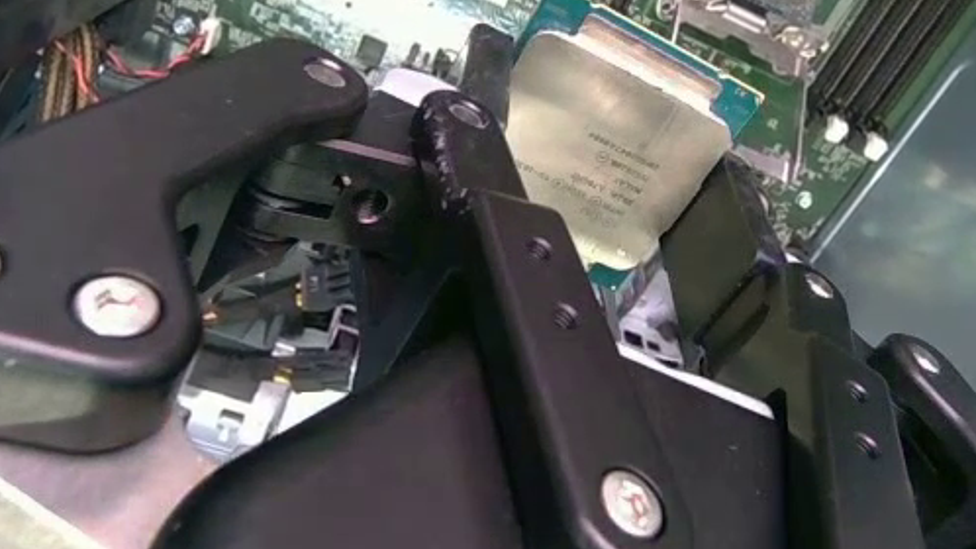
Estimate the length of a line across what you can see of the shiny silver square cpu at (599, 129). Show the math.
True span ≈ 4.2 cm
Endpoints: (514, 66), (691, 197)
Apparent span = sqrt((691 - 514)^2 + (197 - 66)^2) = 220 px
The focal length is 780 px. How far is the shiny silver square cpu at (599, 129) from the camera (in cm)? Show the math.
Distance from the camera = focal length * true span / apparent span = 780 * 4.2 / 220 = 14.9 cm
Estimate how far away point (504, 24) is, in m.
0.316
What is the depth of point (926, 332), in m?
0.284
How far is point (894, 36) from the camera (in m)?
0.321
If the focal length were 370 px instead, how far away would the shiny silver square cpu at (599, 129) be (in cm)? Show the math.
Distance from the camera = focal length * true span / apparent span = 370 * 4.2 / 220 = 7.1 cm
